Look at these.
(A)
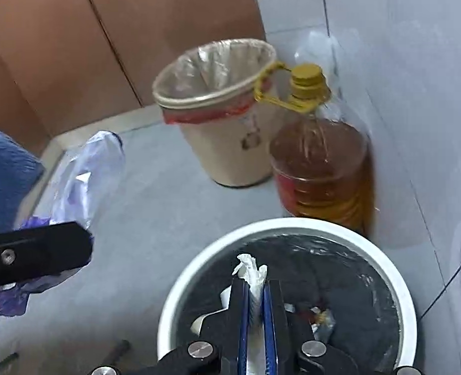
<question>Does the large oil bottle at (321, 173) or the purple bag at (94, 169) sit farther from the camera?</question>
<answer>the large oil bottle</answer>
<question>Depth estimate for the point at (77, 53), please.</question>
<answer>85.6 centimetres</answer>
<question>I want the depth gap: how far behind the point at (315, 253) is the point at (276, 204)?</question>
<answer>36.1 centimetres</answer>
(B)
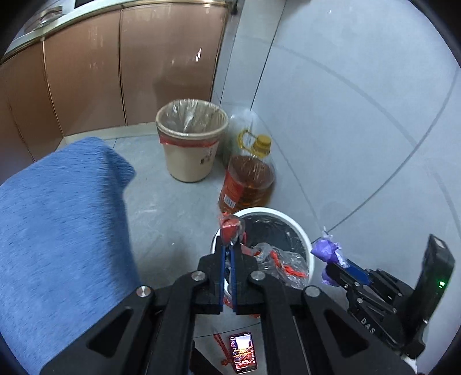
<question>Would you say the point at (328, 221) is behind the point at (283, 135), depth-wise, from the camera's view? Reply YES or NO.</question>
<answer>NO</answer>
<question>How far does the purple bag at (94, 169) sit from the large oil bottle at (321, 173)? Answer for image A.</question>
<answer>34.4 centimetres</answer>
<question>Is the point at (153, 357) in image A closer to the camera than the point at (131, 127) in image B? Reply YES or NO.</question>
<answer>YES</answer>
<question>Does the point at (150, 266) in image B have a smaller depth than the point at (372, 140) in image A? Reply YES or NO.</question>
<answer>NO</answer>
